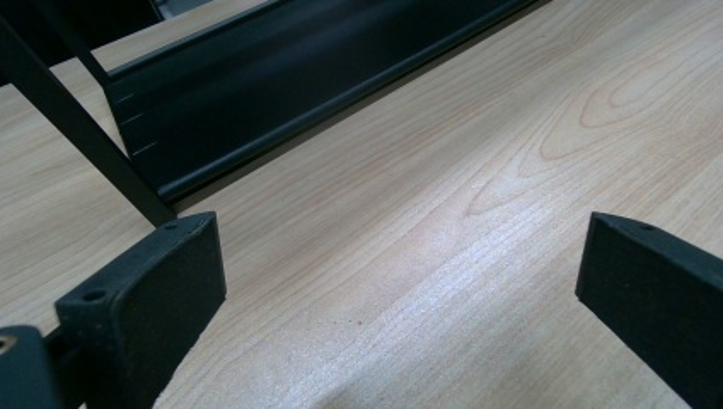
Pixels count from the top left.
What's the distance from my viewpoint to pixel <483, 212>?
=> I'd estimate 7.9 inches.
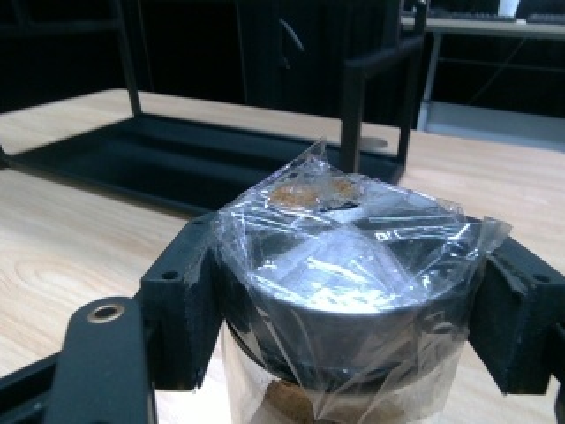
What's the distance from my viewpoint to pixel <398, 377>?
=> I'd estimate 2.8 inches.
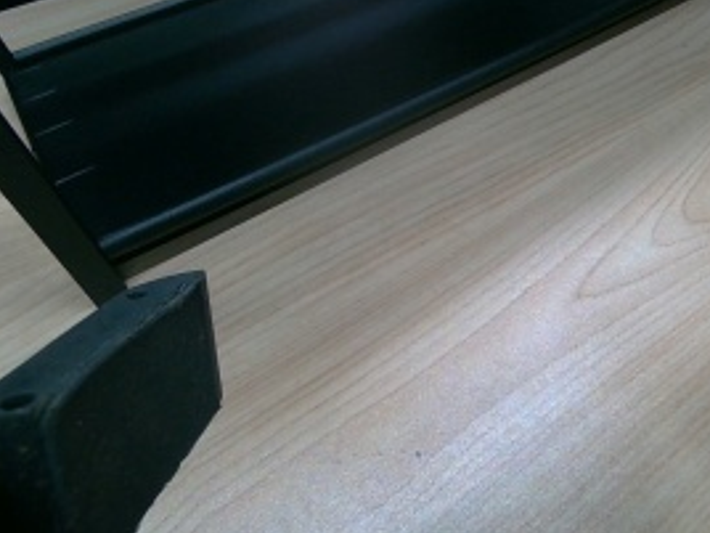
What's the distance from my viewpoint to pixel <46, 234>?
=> I'd estimate 8.4 inches.
